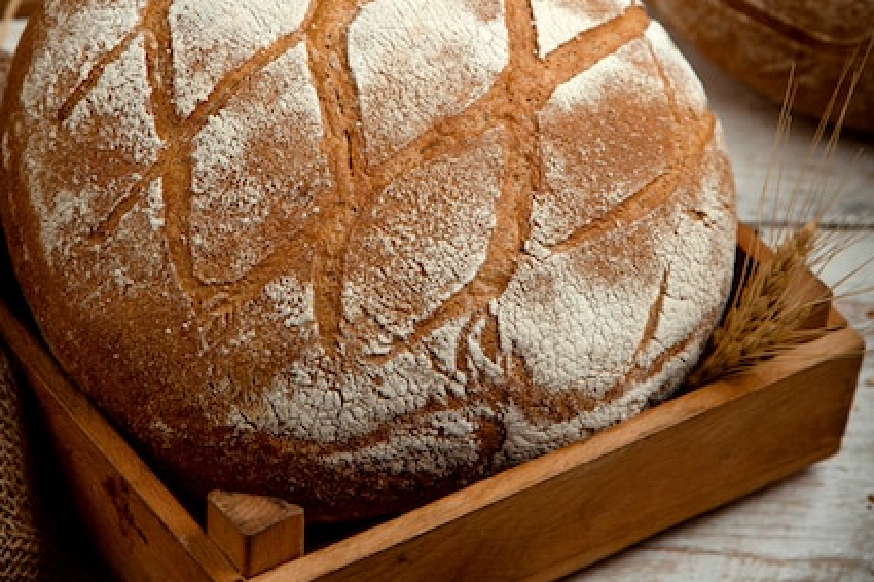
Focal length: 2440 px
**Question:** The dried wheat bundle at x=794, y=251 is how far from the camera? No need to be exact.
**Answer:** 77 centimetres.

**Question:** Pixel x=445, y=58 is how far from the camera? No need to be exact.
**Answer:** 73 centimetres.

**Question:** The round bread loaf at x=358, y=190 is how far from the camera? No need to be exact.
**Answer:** 71 centimetres.

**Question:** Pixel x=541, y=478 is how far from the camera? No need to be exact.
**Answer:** 72 centimetres.

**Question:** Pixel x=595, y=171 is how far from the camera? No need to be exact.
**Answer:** 73 centimetres.

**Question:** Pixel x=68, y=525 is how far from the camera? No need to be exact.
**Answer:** 78 centimetres.

